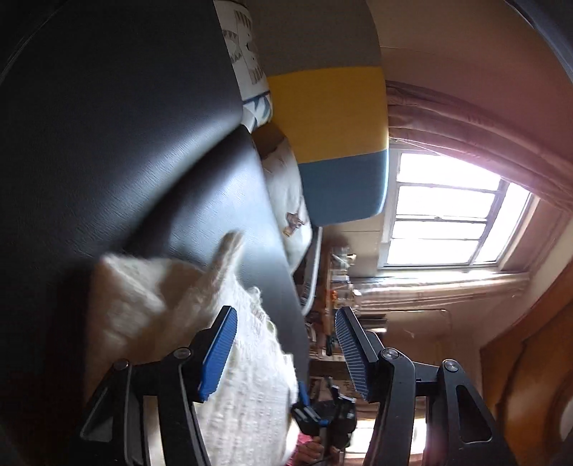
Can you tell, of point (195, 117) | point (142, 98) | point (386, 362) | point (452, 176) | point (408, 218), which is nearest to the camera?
point (386, 362)

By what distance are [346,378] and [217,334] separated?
3218mm

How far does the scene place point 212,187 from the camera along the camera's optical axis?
23.0cm

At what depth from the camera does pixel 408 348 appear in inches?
103.57

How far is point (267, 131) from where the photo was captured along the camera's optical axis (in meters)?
0.71

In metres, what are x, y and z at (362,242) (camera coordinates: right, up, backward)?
(0.546, 0.053, -1.520)

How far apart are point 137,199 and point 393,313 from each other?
2596 mm

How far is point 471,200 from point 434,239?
0.46 meters

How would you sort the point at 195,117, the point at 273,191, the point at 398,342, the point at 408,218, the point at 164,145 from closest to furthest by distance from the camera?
the point at 164,145
the point at 195,117
the point at 273,191
the point at 408,218
the point at 398,342

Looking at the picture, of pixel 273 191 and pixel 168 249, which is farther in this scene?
pixel 273 191

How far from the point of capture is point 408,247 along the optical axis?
157.0 cm

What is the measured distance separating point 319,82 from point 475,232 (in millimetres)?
1598

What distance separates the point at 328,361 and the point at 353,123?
2.83 m

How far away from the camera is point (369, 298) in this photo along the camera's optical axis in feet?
5.49

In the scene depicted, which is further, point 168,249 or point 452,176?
point 452,176

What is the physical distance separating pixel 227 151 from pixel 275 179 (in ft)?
1.43

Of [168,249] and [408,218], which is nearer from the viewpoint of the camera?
[168,249]

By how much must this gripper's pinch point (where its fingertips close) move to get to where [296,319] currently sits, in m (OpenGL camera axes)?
(0.029, -0.166, -0.488)

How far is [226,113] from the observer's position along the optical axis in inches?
9.67

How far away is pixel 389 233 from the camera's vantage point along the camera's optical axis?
146.3 cm

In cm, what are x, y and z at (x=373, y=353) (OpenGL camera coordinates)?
(3.5, -4.2, -7.7)

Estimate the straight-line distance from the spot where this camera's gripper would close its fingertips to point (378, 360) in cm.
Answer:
6.8

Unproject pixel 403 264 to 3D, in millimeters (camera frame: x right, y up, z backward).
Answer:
(1023, -120, -1731)

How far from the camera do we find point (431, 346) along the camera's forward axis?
8.285ft

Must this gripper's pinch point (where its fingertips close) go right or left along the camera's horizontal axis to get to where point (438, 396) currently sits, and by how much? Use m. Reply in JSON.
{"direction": "right", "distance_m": 0.056}

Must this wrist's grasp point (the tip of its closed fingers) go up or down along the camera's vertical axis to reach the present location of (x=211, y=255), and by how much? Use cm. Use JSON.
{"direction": "up", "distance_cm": 2.9}

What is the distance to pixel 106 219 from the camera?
10.7 centimetres
